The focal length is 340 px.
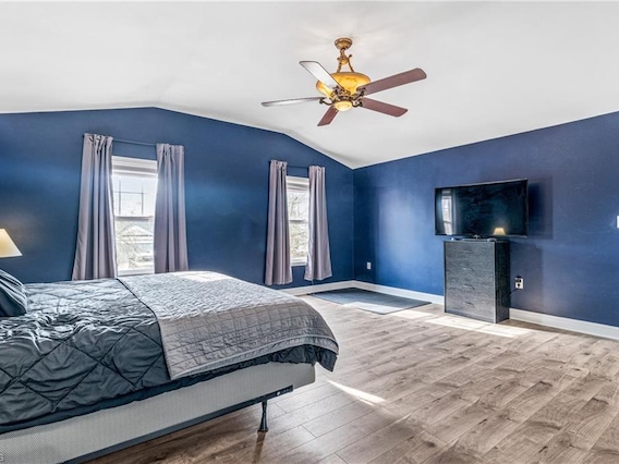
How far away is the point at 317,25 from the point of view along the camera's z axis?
2.52m

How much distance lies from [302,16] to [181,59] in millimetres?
1225

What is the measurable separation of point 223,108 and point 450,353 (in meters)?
3.89

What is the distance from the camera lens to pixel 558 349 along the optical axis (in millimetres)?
3183

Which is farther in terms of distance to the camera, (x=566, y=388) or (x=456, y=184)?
(x=456, y=184)

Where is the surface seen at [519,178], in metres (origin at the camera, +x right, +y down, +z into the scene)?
(2.59, -0.67, 4.17)

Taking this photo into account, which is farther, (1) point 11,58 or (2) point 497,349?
(2) point 497,349

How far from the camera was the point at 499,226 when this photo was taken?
13.5ft

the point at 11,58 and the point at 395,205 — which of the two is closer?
the point at 11,58

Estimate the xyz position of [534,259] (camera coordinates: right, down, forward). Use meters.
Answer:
(2.70, 0.33, 4.05)

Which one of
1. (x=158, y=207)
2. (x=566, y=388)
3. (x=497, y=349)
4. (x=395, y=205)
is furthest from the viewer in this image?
(x=395, y=205)

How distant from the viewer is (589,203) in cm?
362

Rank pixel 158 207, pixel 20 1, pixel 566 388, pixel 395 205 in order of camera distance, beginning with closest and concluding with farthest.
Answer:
pixel 20 1
pixel 566 388
pixel 158 207
pixel 395 205

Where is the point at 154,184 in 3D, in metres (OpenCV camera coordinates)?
(-2.07, -0.63, 4.44)

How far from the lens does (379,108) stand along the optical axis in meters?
2.86

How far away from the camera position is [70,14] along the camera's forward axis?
2.04 metres

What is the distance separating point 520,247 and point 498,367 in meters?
1.98

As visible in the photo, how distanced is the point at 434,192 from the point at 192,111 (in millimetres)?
3614

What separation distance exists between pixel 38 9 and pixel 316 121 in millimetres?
3297

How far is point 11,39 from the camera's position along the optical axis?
85.9 inches

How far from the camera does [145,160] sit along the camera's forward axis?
433cm

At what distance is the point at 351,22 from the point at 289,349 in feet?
7.65

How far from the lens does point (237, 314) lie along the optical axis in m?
1.84
